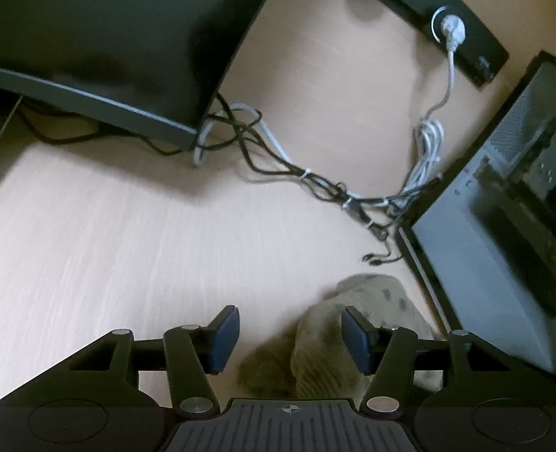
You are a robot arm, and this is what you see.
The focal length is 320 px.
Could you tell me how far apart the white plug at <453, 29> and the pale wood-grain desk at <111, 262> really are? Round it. 18 inches.
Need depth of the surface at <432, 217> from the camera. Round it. 17 inches.
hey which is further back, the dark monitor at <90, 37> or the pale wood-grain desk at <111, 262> The pale wood-grain desk.
